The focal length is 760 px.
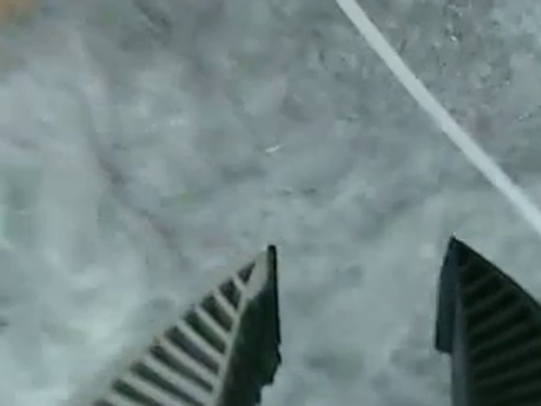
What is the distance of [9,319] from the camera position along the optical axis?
0.165 m

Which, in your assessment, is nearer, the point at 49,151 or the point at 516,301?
the point at 516,301

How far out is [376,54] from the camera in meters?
0.146

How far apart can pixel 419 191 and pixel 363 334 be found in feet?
0.107

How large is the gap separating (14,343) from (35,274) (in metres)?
0.016

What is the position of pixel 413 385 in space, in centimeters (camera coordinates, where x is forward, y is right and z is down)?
(16.0, 3.0, 3.9)

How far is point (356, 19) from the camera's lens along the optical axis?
14.5 cm

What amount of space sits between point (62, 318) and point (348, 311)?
5.9 centimetres

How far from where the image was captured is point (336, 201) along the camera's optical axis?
0.499 ft

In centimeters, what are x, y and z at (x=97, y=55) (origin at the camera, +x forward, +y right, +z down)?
(15.1, -3.3, -2.8)

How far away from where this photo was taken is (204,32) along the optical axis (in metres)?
0.148

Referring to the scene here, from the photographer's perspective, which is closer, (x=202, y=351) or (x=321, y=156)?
(x=202, y=351)

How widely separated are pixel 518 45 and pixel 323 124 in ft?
0.135

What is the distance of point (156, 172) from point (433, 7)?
6.4 cm

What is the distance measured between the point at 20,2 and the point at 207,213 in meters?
0.053

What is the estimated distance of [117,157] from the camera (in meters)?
0.155

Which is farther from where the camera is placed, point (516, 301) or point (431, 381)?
point (431, 381)

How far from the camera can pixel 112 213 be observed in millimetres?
157

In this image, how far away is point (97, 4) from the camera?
0.148m

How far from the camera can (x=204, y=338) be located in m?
0.113

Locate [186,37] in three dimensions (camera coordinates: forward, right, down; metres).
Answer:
(0.148, -0.016, -0.032)
